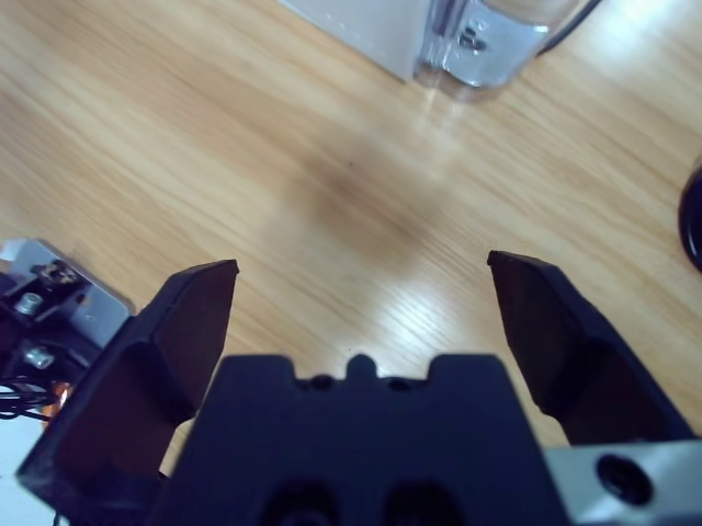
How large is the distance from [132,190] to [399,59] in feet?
0.763

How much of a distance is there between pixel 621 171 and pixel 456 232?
0.442 ft

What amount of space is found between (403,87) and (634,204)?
20.2 cm

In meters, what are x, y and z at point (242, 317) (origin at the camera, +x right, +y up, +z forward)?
(-0.096, -0.032, 0.266)

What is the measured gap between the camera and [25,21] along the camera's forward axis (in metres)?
0.262

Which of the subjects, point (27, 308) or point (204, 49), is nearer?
point (27, 308)

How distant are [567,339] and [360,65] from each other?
10.18 inches

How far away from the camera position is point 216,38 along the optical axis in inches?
10.14

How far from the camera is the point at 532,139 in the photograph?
0.251m

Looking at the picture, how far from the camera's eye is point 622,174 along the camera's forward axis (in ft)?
0.818

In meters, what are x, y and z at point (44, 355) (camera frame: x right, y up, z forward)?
(-0.232, -0.057, 0.234)

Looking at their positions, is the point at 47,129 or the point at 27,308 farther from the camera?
the point at 47,129

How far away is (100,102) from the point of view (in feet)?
0.863

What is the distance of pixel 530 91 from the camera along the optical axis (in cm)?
25.0

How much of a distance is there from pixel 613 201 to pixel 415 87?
7.00 inches

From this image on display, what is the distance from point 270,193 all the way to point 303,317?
103mm

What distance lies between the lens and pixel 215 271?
0.332 feet

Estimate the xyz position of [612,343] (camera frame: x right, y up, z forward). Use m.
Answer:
(0.053, -0.014, 0.068)

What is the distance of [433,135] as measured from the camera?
0.834 feet

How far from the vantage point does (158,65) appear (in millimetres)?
260
